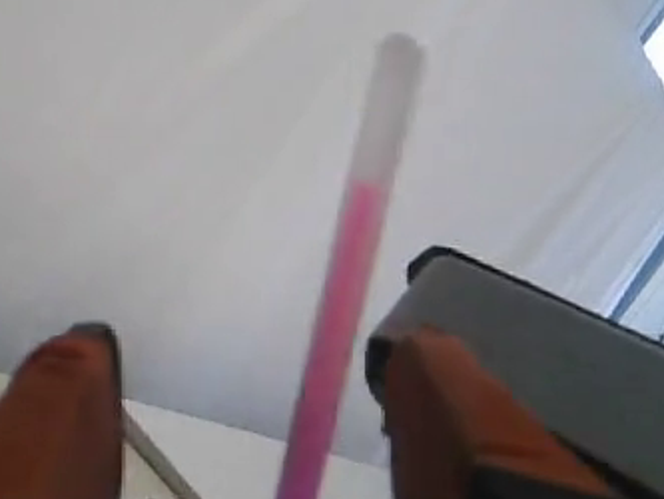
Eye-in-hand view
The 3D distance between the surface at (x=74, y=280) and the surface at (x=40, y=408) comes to 795 mm.
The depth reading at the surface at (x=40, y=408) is 93 mm.
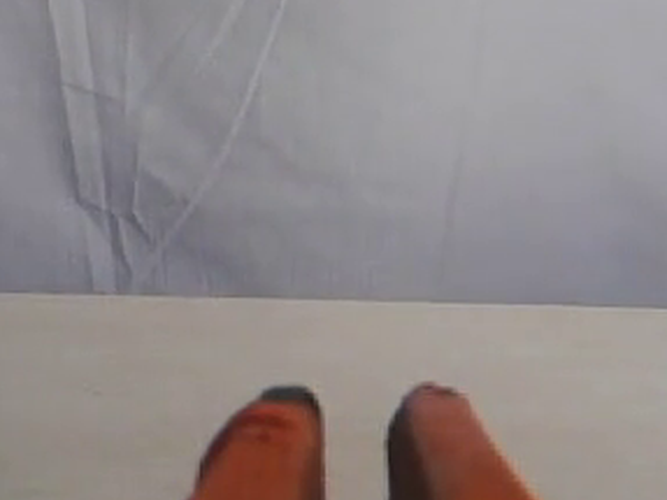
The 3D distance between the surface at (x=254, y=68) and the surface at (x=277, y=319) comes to 135 mm.
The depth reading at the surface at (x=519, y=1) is 620 mm.
